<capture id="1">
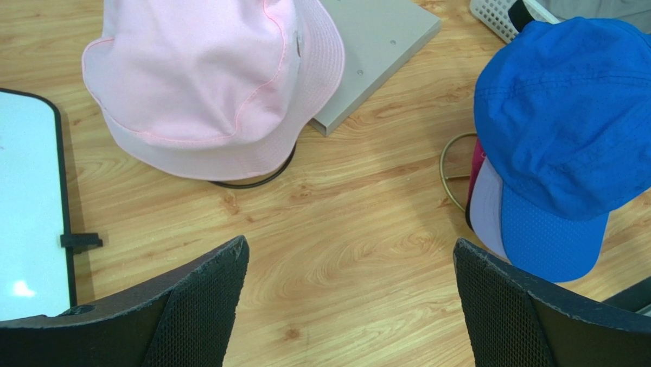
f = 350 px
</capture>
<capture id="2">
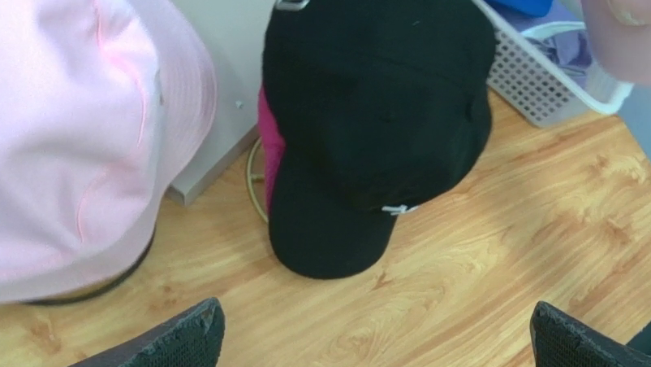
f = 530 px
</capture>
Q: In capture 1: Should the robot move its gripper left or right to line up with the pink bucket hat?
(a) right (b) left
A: b
